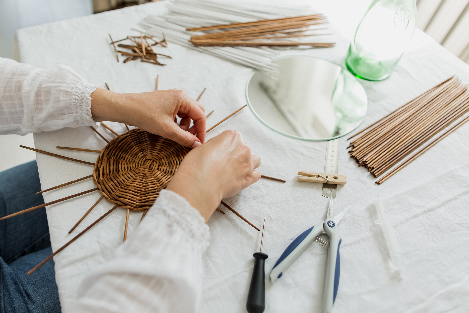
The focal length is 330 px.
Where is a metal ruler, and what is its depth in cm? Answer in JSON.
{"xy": [331, 167], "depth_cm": 48.7}
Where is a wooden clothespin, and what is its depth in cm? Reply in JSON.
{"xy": [322, 178], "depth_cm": 46.7}
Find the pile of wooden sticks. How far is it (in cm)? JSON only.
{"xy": [263, 32], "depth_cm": 67.2}
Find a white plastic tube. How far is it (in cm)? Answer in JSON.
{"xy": [389, 237], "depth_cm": 42.3}
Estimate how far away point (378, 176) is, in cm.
48.5
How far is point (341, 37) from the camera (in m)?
0.687
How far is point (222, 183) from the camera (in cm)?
39.8
